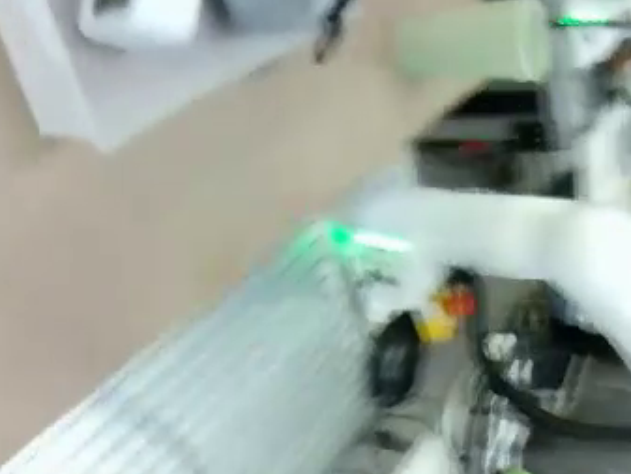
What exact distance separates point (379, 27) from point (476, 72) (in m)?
0.116

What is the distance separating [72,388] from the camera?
0.457 metres

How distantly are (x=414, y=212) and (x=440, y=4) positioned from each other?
282 millimetres

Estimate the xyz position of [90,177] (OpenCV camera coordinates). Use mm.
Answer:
(-156, -44, 456)

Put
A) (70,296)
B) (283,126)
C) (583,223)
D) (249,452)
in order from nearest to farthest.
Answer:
(70,296)
(283,126)
(583,223)
(249,452)

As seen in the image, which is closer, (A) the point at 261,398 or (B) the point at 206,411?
(B) the point at 206,411

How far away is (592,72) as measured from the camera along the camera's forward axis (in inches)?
79.77

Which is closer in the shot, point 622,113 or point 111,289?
point 111,289

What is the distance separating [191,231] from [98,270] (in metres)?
0.096

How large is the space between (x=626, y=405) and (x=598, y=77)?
1.931 meters

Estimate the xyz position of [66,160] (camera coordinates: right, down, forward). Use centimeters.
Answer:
(-16.8, -5.4, 43.9)

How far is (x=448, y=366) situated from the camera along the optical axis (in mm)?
1150

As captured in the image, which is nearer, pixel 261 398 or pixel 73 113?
pixel 73 113

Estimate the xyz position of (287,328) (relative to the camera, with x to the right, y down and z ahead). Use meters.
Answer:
(-0.036, 0.119, 0.881)

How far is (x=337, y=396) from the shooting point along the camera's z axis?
3.272 feet

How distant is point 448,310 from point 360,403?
0.682 ft

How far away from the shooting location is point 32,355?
16.89 inches

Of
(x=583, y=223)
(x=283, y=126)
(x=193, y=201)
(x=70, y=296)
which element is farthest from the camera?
(x=583, y=223)

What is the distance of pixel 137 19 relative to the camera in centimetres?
39.2

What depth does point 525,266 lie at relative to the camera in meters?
0.855

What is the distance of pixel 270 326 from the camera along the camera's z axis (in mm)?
852

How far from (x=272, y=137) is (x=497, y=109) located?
170.6 cm

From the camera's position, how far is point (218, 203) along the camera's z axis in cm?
56.1
